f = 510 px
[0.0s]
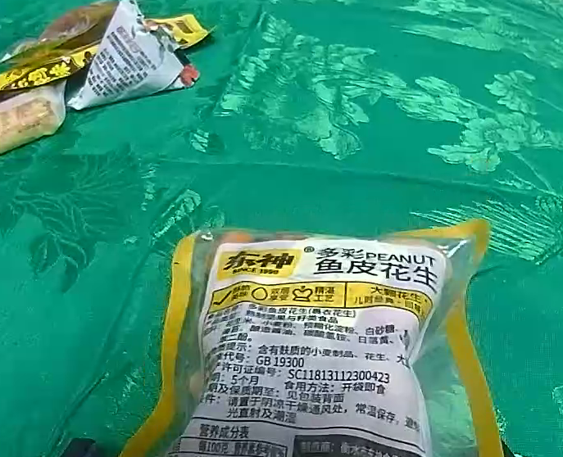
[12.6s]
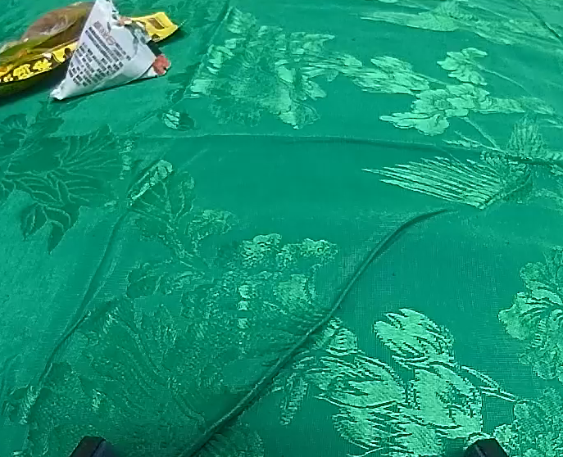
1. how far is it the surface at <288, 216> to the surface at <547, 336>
9.6 centimetres
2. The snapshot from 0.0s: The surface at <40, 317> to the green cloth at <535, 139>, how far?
22.2 centimetres
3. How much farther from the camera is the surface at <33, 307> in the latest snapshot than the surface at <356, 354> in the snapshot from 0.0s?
4.5 centimetres
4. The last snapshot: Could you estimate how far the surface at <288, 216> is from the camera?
17.7 centimetres
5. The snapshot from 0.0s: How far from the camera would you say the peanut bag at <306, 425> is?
9.2 centimetres
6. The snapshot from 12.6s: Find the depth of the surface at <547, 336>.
13.8 centimetres
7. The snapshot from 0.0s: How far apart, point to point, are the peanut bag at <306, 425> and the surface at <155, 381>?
5.4 centimetres
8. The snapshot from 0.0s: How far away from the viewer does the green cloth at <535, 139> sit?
21.8 centimetres
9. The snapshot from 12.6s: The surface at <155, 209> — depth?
18.3 centimetres
